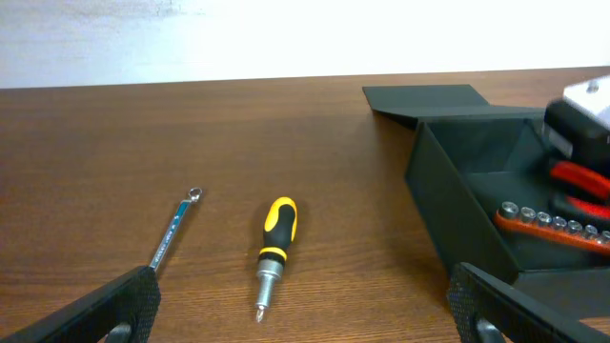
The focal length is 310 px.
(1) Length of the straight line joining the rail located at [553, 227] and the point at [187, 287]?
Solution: 33.4 centimetres
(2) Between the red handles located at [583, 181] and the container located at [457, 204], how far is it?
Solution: 12.2 centimetres
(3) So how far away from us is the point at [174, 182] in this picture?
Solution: 36.8 centimetres
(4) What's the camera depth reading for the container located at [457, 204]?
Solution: 26.2 centimetres
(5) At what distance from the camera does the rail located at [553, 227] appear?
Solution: 28.1 centimetres
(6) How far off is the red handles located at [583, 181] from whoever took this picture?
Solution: 27.4 centimetres
